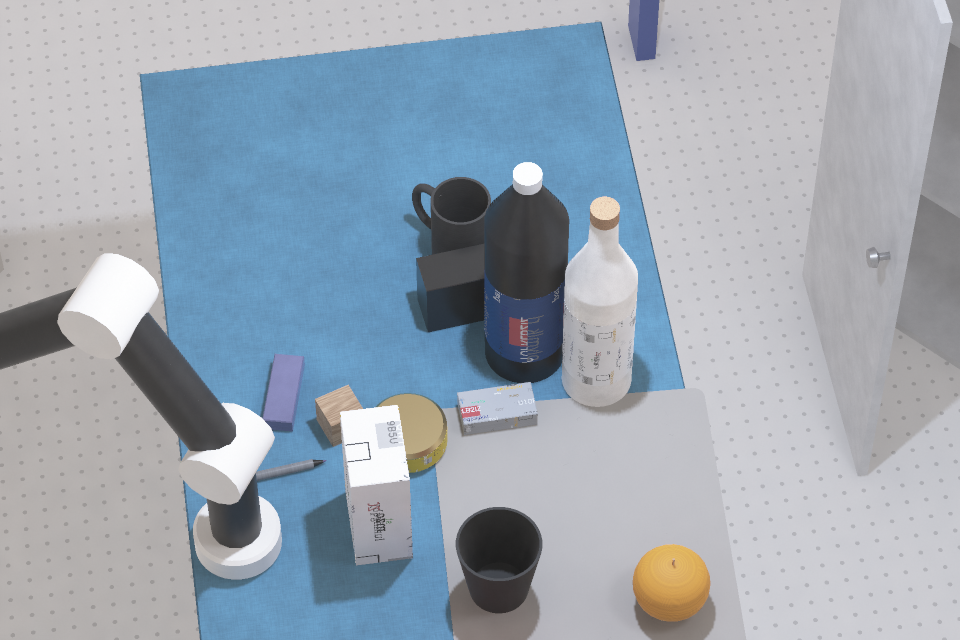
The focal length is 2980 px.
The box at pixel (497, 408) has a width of 5 cm.
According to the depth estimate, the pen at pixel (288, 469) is 317 cm from the camera.
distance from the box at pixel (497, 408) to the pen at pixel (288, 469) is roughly 23 cm
